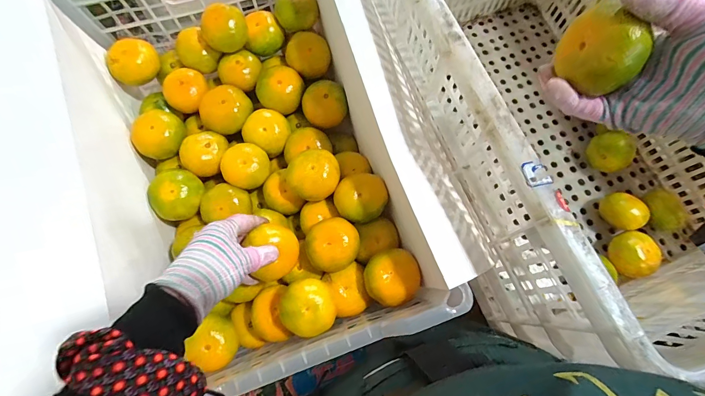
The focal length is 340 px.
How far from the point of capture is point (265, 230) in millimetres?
394

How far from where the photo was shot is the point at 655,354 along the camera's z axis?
242mm

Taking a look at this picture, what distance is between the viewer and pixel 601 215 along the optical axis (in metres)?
0.580

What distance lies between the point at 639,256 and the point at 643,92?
37.0 centimetres

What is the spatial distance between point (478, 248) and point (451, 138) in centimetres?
14.3

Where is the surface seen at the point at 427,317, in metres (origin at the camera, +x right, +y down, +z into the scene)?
(0.075, 0.120, 0.344)

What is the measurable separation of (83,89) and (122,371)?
0.355 meters

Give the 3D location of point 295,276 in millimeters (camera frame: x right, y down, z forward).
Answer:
(-73, 103, 451)

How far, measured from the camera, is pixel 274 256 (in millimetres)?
375

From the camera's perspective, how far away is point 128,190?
0.440 metres

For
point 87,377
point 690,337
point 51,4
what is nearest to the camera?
point 87,377

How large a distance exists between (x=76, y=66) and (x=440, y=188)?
45.4 centimetres

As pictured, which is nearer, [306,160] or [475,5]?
[306,160]

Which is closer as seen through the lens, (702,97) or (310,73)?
(702,97)

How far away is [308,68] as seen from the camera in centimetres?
52.2

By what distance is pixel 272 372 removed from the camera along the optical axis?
0.344 m

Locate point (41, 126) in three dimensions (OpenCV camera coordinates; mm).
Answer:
(-321, -74, 364)

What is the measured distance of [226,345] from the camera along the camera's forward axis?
0.437m

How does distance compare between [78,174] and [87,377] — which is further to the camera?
[78,174]

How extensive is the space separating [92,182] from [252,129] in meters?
0.200

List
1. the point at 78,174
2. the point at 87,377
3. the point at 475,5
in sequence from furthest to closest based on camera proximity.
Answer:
the point at 475,5
the point at 78,174
the point at 87,377

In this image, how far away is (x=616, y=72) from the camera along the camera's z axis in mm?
248

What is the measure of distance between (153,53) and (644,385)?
0.639m
